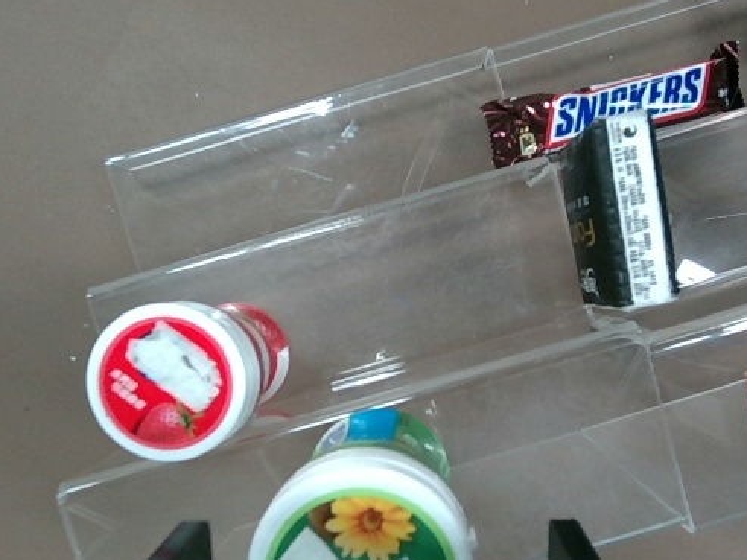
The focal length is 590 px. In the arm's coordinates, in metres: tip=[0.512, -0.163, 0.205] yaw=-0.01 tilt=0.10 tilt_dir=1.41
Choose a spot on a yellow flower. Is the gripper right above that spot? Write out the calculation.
Yellow flower: pixel (368, 525)
Going straight down, the gripper lands at: (382, 527)
Error right in the image ≈ -0.002 m
Error up in the image ≈ 0.007 m
Image right, in the arm's axes = (cos(yaw), sin(yaw)) = (cos(-0.01), sin(-0.01)) = (1.000, -0.010)
Image up, in the arm's axes = (-sin(yaw), cos(yaw)) = (0.010, 1.000)
Move = error right × image right + error up × image up = -0.002 × (1.000, -0.010) + 0.007 × (0.010, 1.000) = (-0.002, 0.007) m
Target = tip + move = (0.512, -0.163) + (-0.002, 0.007) = (0.510, -0.156) m
Distance to move = √((-0.002)² + 0.007²) = 0.007 m
Lined up (within 0.02 m)? 0.007 < 0.02, so yes
